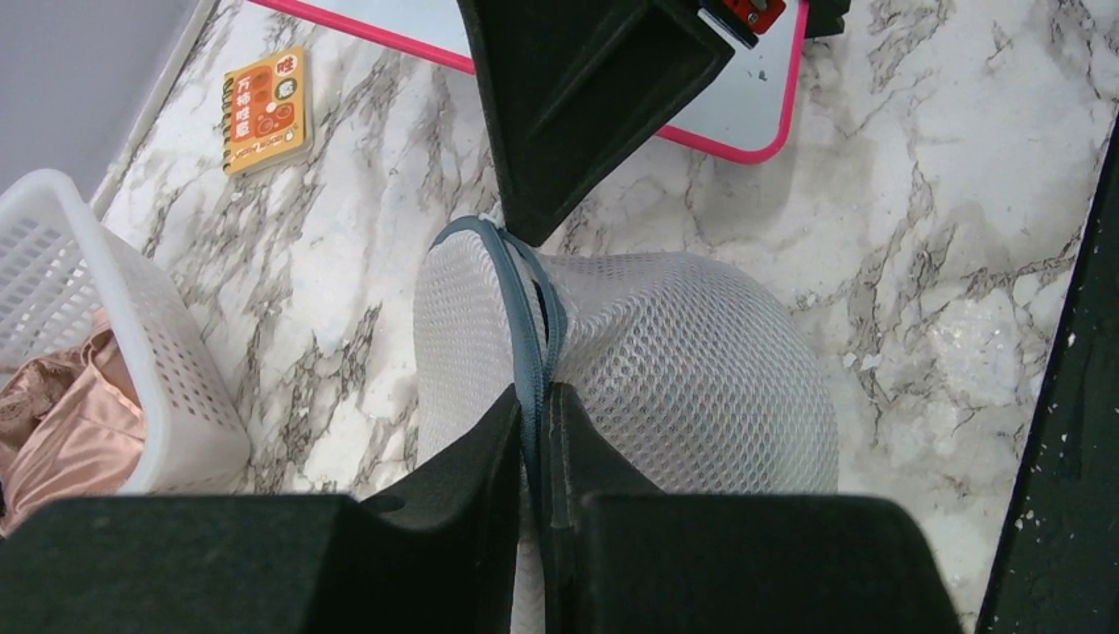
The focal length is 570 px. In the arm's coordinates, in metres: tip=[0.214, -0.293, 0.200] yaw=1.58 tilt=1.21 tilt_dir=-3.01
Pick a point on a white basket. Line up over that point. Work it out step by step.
White basket: pixel (188, 455)
Going straight down, the gripper lands at: (649, 455)
Error right in the image ≈ -0.252 m
Error up in the image ≈ 0.001 m
Image right, in the arm's axes = (cos(yaw), sin(yaw)) = (cos(1.58), sin(1.58)) = (-0.009, 1.000)
Image up, in the arm's axes = (-sin(yaw), cos(yaw)) = (-1.000, -0.009)
Move = error right × image right + error up × image up = -0.252 × (-0.009, 1.000) + 0.001 × (-1.000, -0.009) = (0.001, -0.252) m
Target = tip + move = (0.214, -0.293) + (0.001, -0.252) = (0.215, -0.545) m
Distance to move = √(0.001² + (-0.252)²) = 0.252 m
Lined up before the move (within 0.02 m)? 0.252 ≥ 0.02, so no
